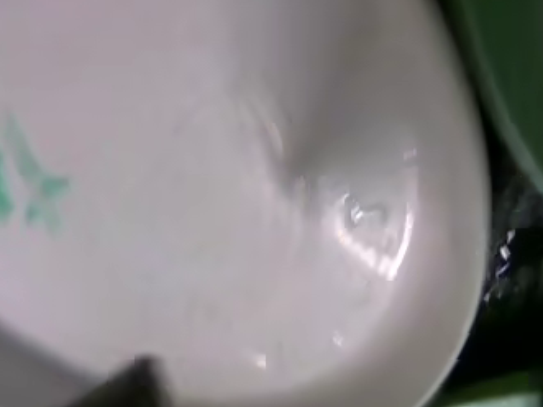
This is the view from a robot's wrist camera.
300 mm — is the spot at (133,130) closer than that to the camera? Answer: Yes.
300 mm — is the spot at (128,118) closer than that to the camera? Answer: Yes.
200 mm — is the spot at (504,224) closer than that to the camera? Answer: Yes.
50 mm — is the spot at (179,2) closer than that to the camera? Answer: No.
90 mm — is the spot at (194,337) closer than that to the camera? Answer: No.
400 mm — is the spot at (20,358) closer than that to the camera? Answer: Yes.
